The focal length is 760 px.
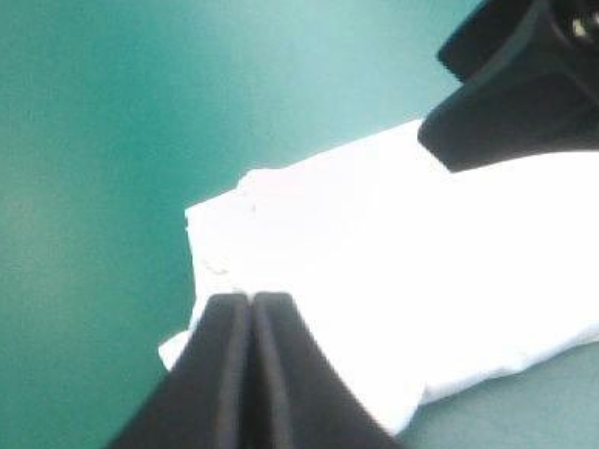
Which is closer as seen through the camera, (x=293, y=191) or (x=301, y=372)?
(x=301, y=372)

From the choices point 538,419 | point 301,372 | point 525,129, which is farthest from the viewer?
point 538,419

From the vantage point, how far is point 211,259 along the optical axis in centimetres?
47.8

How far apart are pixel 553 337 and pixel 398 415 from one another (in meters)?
0.094

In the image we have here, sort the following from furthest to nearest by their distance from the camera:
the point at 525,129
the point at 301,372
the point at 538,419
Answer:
the point at 538,419 → the point at 525,129 → the point at 301,372

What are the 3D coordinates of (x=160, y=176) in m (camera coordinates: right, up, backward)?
(-0.093, 0.032, -0.507)

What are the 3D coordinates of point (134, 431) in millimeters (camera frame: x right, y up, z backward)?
(-17, -21, -80)

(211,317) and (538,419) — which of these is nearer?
(211,317)

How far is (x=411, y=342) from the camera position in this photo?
0.442 meters

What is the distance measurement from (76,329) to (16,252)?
2.88 inches

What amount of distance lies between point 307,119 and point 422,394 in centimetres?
18.6

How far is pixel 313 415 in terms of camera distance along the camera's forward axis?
8.4 cm

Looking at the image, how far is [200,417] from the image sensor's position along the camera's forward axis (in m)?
0.083

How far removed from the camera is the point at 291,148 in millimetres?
496

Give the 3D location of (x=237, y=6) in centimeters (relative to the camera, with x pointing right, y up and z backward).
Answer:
(-4.5, 15.9, -54.2)

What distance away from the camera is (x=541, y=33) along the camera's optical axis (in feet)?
0.818

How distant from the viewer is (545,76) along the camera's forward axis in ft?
0.831

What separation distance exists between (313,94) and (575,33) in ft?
0.876

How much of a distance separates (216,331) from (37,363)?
41.1 centimetres

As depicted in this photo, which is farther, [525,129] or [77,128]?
[77,128]

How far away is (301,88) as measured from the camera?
1.674ft

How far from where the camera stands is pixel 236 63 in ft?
1.726

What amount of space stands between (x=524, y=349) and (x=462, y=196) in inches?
3.68
